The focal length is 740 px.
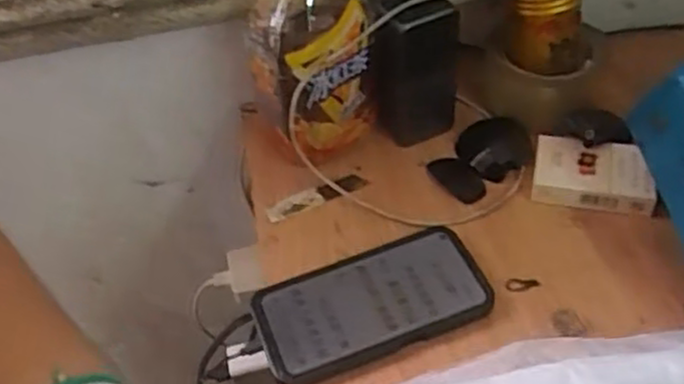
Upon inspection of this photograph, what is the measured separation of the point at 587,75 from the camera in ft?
2.070

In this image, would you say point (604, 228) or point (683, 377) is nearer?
point (683, 377)

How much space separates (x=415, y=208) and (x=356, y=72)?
0.120 meters

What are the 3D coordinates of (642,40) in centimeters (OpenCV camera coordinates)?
(28.3, -14.4, 71.6)

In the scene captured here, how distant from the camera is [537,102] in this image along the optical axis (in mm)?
641

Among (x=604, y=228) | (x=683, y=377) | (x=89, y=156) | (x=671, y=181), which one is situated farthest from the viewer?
(x=89, y=156)

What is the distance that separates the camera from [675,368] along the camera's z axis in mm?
378

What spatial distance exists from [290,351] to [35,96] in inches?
13.56

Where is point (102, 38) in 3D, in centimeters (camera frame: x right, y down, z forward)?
(-20.2, -13.0, 61.1)

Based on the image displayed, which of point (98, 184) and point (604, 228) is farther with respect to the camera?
point (98, 184)

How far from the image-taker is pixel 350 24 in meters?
0.549

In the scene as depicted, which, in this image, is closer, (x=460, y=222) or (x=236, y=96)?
(x=460, y=222)

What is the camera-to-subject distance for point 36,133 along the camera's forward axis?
0.709 m

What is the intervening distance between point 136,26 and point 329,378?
0.328 metres

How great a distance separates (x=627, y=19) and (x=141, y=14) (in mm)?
488

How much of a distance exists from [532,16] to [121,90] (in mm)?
369

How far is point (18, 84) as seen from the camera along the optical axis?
0.641 m

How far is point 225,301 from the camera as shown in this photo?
2.216ft

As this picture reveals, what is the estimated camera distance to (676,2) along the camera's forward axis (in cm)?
76.8

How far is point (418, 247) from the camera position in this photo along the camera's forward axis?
0.572m

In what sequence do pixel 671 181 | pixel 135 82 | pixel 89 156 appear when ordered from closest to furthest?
pixel 671 181, pixel 135 82, pixel 89 156

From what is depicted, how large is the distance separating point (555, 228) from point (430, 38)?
0.588 ft

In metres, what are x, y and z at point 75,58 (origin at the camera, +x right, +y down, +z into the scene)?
(-0.230, -0.115, 0.623)
